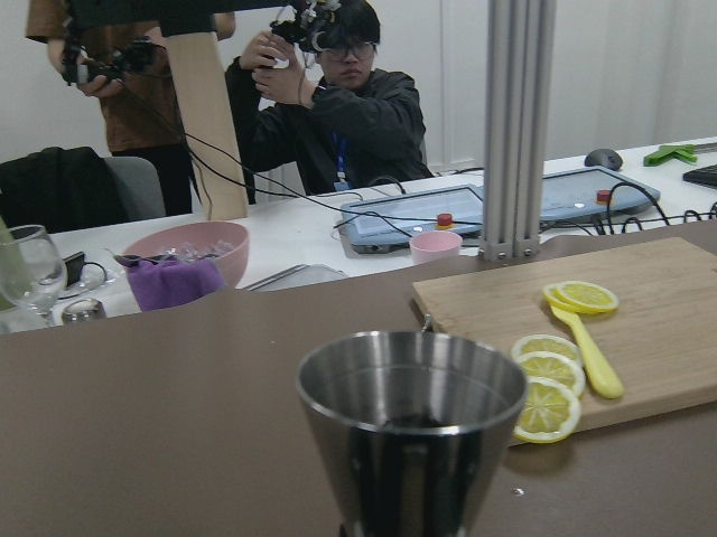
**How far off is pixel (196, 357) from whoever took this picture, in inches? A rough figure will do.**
20 inches.

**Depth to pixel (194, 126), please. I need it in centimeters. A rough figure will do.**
111 centimeters.

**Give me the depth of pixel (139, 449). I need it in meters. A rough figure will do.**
0.41 meters.

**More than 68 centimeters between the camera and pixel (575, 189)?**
Yep.

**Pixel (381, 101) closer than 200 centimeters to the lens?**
Yep.

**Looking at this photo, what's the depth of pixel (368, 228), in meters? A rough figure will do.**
0.99 meters.

